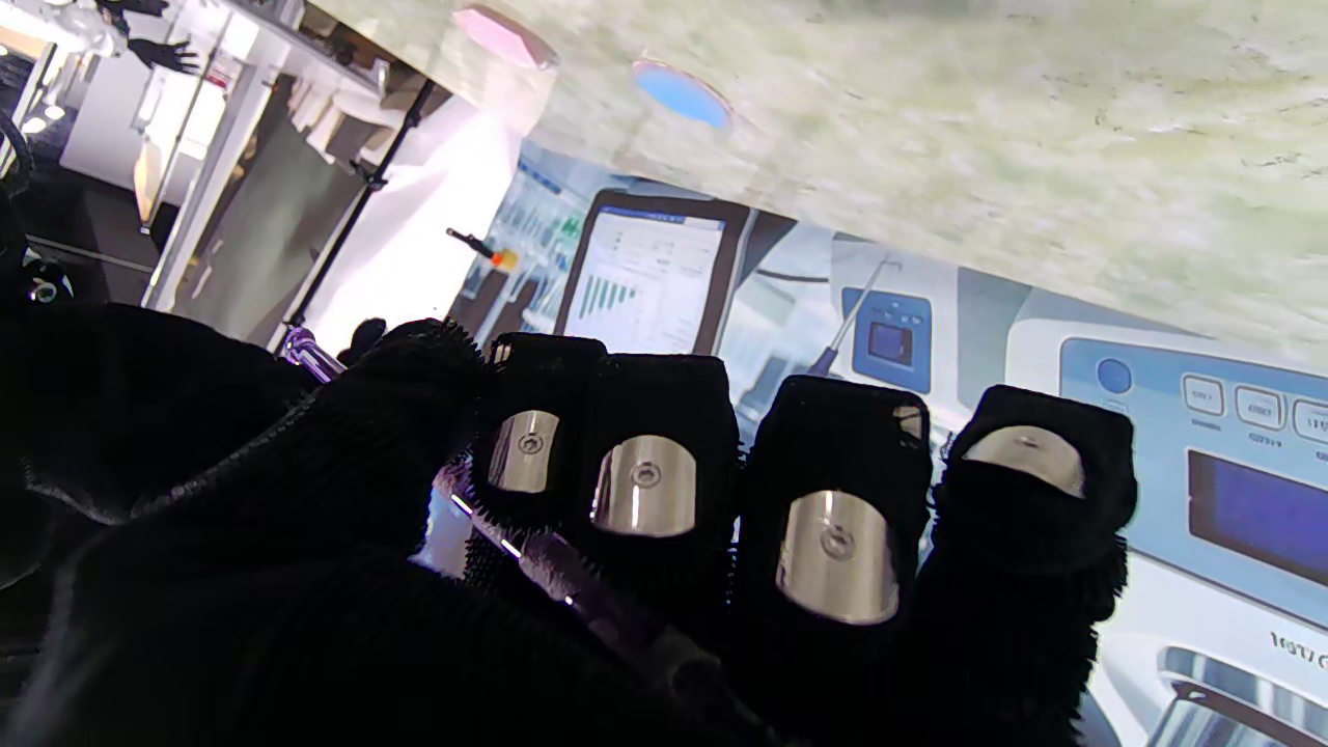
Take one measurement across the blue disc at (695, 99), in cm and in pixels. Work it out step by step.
Physical size: about 8.8 cm
Opposite edges: (632, 68), (732, 118)
Apparent size = sqrt((732 - 632)^2 + (118 - 68)^2) = 112 px
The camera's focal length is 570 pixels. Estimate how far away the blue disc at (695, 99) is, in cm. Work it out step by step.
Depth = focal length * physical size / apparent size = 570 * 8.8 / 112 = 44.8 cm
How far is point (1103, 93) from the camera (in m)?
0.23
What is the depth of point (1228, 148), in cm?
22.7
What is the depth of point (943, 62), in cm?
26.3
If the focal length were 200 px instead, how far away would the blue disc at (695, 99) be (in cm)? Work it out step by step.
Depth = focal length * physical size / apparent size = 200 * 8.8 / 112 = 15.7 cm
